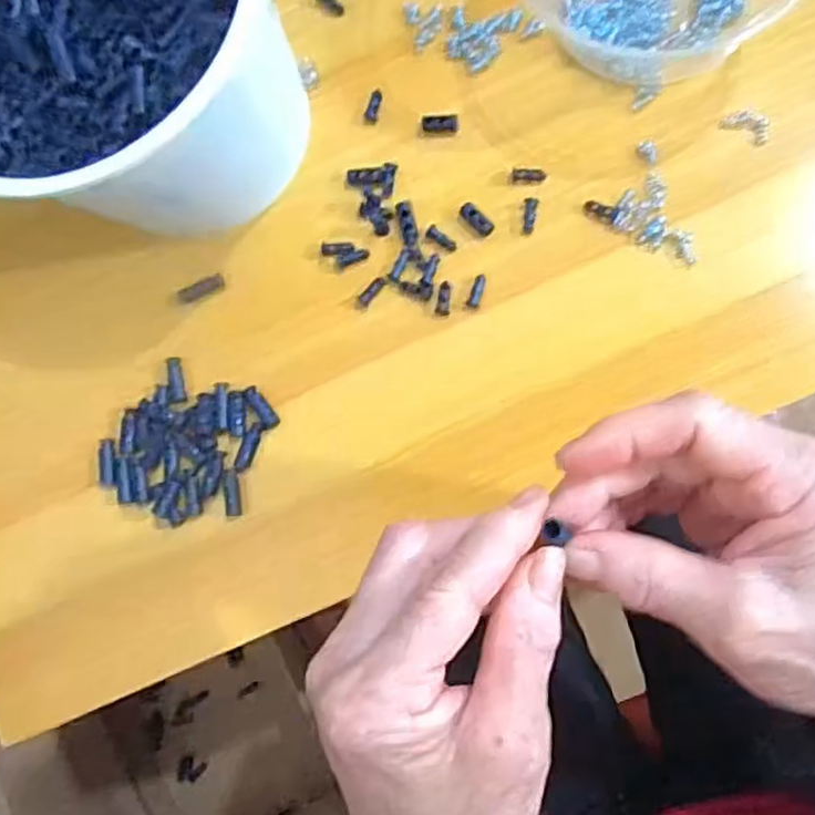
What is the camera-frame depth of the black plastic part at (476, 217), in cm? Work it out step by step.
Edges: (461, 205), (490, 234)
Real span across the line of sight ≈ 2.0 cm
Span in the image = sqrt((490 - 461)^2 + (234 - 205)^2) = 41 px
Focal length ≈ 730 px
Distance from the camera = focal length * real span / span in the image = 730 * 2.0 / 41 = 35.6 cm
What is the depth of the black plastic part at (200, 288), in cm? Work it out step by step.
Edges: (176, 300), (224, 278)
Real span across the line of sight ≈ 2.7 cm
Span in the image = sqrt((224 - 176)^2 + (300 - 278)^2) = 53 px
Distance from the camera = focal length * real span / span in the image = 730 * 2.7 / 53 = 37.2 cm
